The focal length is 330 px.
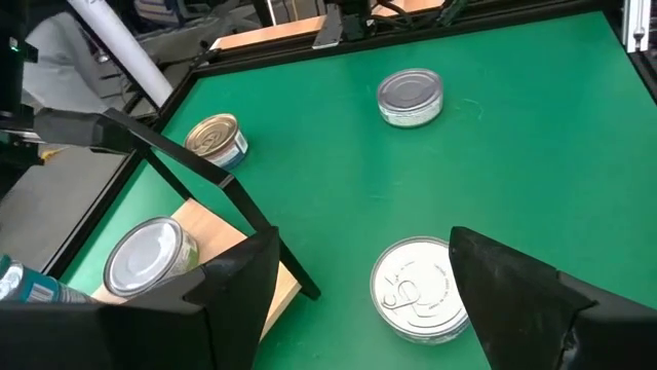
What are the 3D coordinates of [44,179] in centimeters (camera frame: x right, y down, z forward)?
(-213.4, -6.1, 244.5)

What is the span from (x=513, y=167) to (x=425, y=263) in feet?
0.532

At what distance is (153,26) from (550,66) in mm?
3552

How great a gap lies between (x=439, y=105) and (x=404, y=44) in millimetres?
197

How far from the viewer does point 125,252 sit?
1.090ft

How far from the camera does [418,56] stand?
1.743 ft

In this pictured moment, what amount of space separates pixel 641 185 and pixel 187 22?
3357mm

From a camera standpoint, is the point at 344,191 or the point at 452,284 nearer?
the point at 452,284

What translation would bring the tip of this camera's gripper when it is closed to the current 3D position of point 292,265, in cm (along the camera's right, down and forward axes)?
(-4.3, 4.6, 16.6)

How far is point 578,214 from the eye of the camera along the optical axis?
305 mm

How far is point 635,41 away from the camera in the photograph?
1.308 feet

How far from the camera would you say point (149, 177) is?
534 millimetres

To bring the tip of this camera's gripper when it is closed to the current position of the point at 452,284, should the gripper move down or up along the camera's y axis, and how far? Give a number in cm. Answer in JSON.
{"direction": "down", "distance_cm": 5.9}

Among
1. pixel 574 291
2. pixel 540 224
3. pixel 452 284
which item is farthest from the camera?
pixel 540 224

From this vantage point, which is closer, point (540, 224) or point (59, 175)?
point (540, 224)

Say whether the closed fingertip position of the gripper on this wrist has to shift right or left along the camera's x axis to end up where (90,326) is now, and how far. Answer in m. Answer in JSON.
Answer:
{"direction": "left", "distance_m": 0.036}

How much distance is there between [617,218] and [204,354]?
362 millimetres

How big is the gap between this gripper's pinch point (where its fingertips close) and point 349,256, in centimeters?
24.3

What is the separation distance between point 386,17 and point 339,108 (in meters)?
0.208

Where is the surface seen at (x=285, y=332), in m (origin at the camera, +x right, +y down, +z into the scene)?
(-0.043, 0.138, 0.315)

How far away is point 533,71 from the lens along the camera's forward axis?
43.7cm

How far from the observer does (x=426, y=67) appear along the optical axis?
1.666 feet

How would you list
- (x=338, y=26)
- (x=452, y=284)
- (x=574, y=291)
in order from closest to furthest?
(x=574, y=291) → (x=452, y=284) → (x=338, y=26)

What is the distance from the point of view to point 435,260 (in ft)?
0.929

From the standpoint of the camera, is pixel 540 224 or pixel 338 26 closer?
pixel 540 224

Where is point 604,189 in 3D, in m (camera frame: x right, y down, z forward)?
(0.259, 0.002, 0.312)

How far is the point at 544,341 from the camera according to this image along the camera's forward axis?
0.206ft
